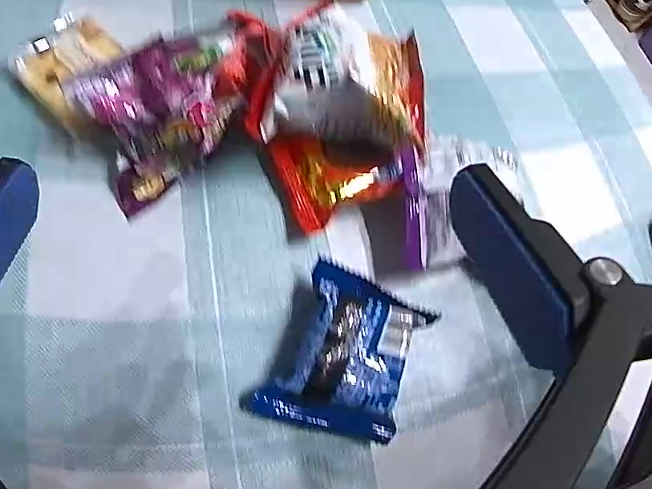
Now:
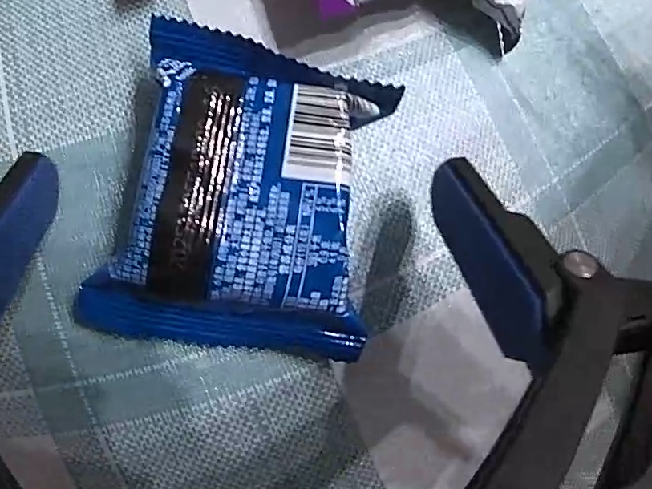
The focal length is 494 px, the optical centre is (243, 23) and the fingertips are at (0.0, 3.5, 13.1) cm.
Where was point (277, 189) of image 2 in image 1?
[373, 356]
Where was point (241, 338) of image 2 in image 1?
[331, 423]
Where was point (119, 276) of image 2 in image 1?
[283, 386]
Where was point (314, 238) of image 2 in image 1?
[386, 380]
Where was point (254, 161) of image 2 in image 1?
[365, 341]
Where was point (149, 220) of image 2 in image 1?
[310, 362]
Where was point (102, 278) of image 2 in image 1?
[269, 386]
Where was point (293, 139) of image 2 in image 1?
[385, 332]
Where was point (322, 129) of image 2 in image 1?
[399, 329]
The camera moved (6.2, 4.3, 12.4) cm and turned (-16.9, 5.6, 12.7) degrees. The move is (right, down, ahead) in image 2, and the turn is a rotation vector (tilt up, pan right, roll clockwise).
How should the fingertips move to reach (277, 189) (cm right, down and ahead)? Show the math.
In image 1: (373, 356)
Lens distortion: too large to triangulate
Depth ~ 12.1 cm
Right of the camera ~ 0.8 cm
Down from the camera ~ 4.3 cm
From the fingertips = (right, down, depth) - fingertips = (0.8, 4.3, 12.1) - (0.0, 3.5, 13.1) = (0.8, 0.8, -1.0) cm
If I closed now, would that point be between the fingertips? yes
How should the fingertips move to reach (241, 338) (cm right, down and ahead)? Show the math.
In image 1: (331, 423)
Lens distortion: too large to triangulate
Depth ~ 11.4 cm
Right of the camera ~ -0.1 cm
Down from the camera ~ 8.6 cm
From the fingertips = (right, down, depth) - fingertips = (-0.1, 8.6, 11.4) - (0.0, 3.5, 13.1) = (-0.1, 5.1, -1.7) cm
If I closed now, would that point be between the fingertips? no
